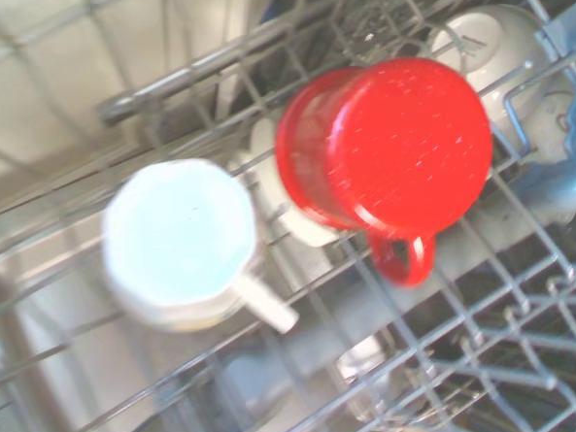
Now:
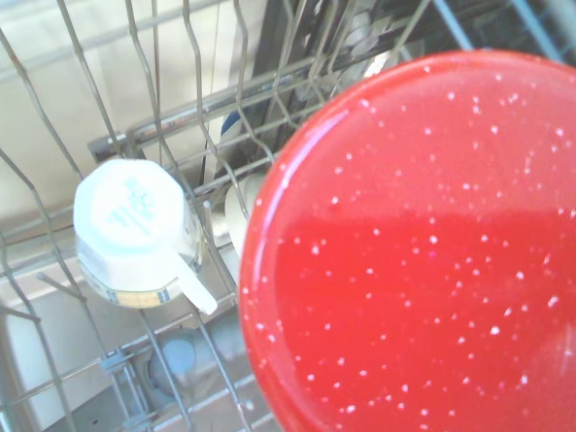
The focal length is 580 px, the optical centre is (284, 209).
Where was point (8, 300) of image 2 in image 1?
[7, 278]
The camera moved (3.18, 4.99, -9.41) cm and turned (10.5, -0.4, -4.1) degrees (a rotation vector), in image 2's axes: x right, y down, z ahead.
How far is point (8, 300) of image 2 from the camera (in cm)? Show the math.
Same point in image 1: (7, 278)
Lens distortion: small
Corrected for the turn = (7, 278) rotated by (-10.5, 0.4, 4.1) degrees = (-6, 368)
Parallax in y = 368 - 300 = 68 px
Pixels from centre = 368 - 209 = 159 px
Depth = (focal length * move down - pixels from centre * move ahead) / parallax = (580 * 4.99 - 159 * (-9.41)) / 68 = (2894.2 - (-1496.19)) / 68 = 4390.39 / 68 = 64.6 cm
